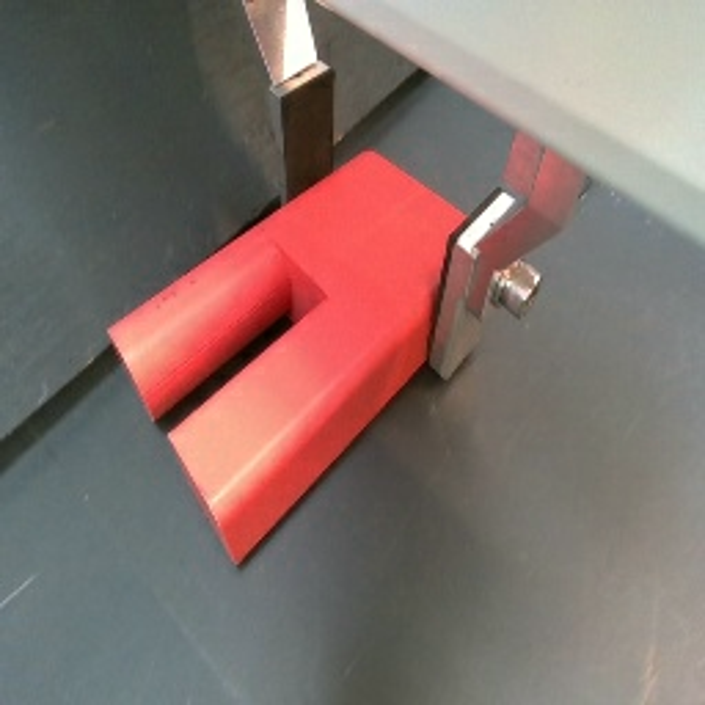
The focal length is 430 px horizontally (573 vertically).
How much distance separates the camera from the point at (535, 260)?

165mm.

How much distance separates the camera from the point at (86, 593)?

106mm.

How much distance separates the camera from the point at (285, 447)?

110mm.

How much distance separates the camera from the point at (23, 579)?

107mm.

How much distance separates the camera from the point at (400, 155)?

202mm.

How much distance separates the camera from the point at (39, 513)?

116mm.

